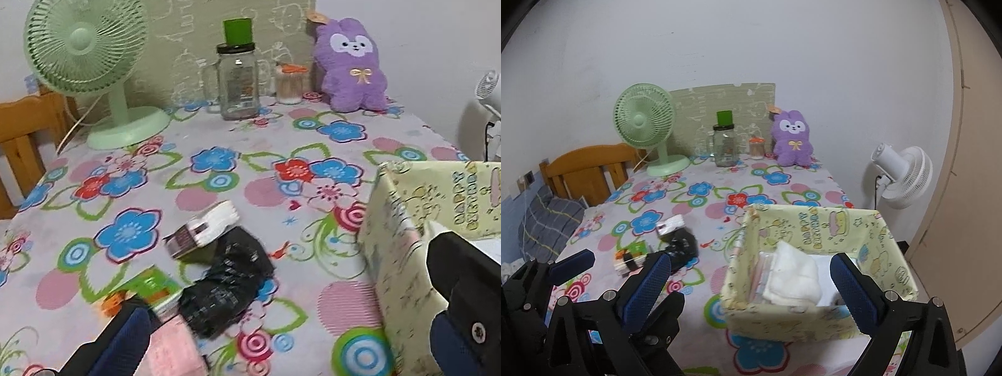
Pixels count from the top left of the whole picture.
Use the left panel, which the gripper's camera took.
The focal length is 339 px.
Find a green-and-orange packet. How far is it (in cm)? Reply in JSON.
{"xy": [142, 287], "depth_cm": 24.6}
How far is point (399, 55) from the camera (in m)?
0.726
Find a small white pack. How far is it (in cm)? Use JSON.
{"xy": [202, 227], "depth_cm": 26.9}
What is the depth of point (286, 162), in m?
0.468
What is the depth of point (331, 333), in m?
0.249
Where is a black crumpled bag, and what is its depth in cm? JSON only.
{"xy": [224, 283], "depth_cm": 25.6}
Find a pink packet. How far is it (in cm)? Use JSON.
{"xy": [174, 357], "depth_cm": 22.1}
